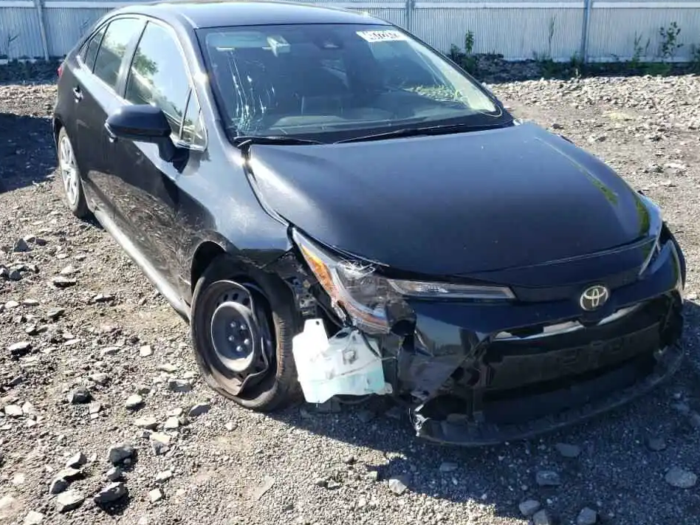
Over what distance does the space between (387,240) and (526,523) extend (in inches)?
45.3

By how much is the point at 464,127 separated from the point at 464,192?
0.83 m

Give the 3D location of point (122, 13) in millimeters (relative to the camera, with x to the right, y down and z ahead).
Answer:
(-1452, -1595, 5167)

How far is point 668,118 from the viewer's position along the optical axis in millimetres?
8991

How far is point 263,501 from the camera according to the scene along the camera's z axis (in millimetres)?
3040

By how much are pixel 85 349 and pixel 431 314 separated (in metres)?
2.12

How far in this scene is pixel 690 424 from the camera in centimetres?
339

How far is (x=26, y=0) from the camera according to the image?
1294cm

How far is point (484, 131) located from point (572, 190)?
0.73m

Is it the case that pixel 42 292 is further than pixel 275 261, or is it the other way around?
pixel 42 292

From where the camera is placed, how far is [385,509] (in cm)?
298

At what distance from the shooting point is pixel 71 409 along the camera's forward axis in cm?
366

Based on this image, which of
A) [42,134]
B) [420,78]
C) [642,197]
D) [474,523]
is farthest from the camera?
[42,134]

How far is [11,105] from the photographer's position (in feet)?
33.3

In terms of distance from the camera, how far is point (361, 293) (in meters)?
2.94

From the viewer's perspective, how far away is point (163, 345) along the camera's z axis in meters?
4.21

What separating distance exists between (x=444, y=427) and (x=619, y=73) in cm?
1108

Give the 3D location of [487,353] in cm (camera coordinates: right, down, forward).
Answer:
(50, 33, 288)

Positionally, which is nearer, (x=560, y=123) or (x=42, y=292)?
(x=42, y=292)

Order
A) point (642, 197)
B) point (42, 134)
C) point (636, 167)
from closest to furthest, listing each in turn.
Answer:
point (642, 197) < point (636, 167) < point (42, 134)

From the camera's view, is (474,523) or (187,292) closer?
(474,523)

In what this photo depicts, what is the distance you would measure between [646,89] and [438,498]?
8944mm

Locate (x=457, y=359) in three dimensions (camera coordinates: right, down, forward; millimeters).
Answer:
(386, 346, 2856)
